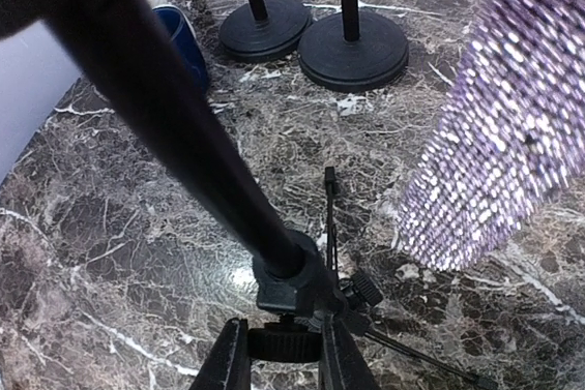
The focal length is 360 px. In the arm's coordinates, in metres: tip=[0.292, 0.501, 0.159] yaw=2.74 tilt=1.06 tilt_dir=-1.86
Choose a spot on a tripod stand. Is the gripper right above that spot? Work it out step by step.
Tripod stand: at (191, 143)
Going straight down, the gripper lands at: (327, 353)
Error right in the image ~ 0.001 m
Error up in the image ~ 0.018 m
Image right, in the arm's axes = (cos(yaw), sin(yaw)) = (cos(2.74), sin(2.74)) = (-0.920, 0.391)
Image up, in the arm's axes = (-sin(yaw), cos(yaw)) = (-0.391, -0.920)
Move = error right * image right + error up * image up = 0.001 * (-0.920, 0.391) + 0.018 * (-0.391, -0.920) = (-0.008, -0.016) m
New position = tip + move = (0.292, 0.501) + (-0.008, -0.016) = (0.284, 0.485) m
Length of the move = sqrt((-0.008)**2 + (-0.016)**2) = 0.018 m
Lined up (within 0.02 m)? 0.018 < 0.02, so yes
